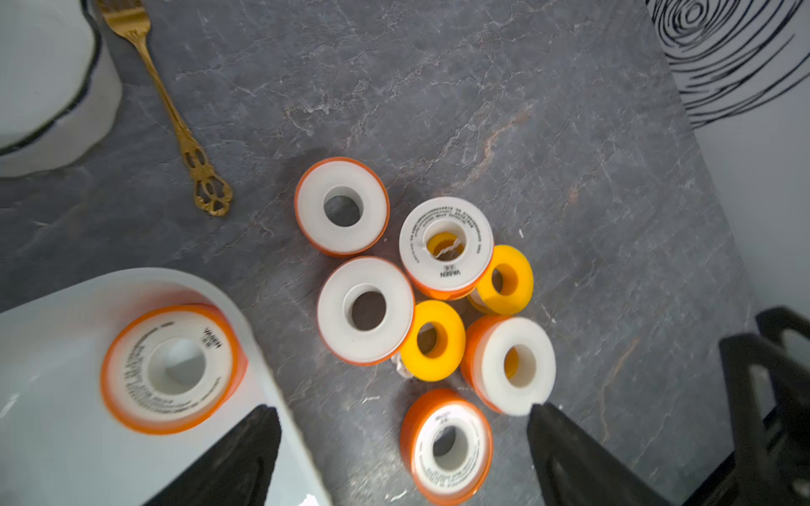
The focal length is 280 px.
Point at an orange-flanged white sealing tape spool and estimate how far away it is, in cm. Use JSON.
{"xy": [451, 469], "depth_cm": 22.0}
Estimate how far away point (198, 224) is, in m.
0.209
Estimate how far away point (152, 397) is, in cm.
16.7
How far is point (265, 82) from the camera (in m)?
0.237
